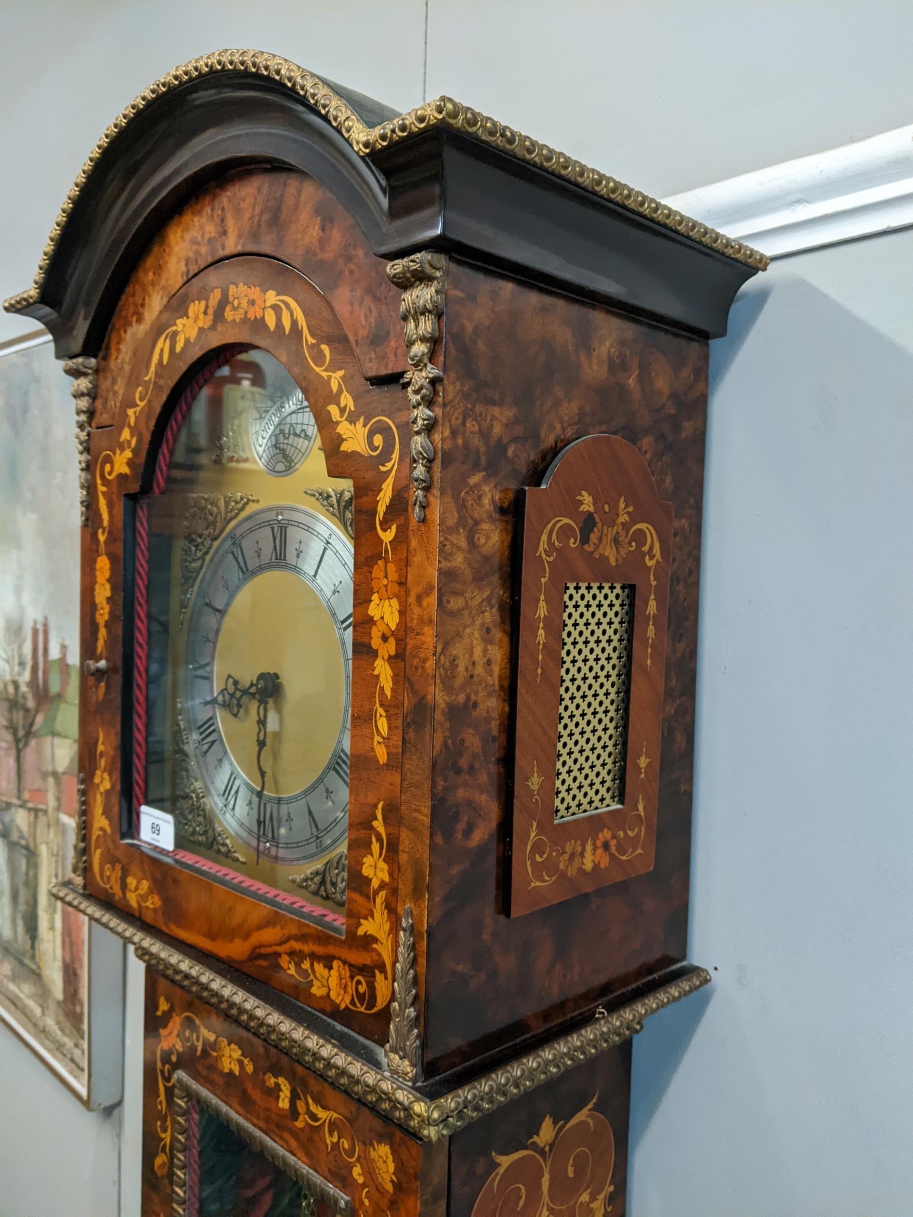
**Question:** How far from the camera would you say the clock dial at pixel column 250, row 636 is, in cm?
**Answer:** 94.7 centimetres

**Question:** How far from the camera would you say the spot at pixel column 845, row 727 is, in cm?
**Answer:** 92.4 centimetres

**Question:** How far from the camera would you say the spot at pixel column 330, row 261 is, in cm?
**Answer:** 82.2 centimetres

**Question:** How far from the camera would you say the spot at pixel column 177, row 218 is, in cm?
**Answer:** 95.5 centimetres

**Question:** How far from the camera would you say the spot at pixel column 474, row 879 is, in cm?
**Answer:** 80.1 centimetres

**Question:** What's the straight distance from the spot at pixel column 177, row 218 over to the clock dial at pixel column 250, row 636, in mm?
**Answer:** 297 millimetres

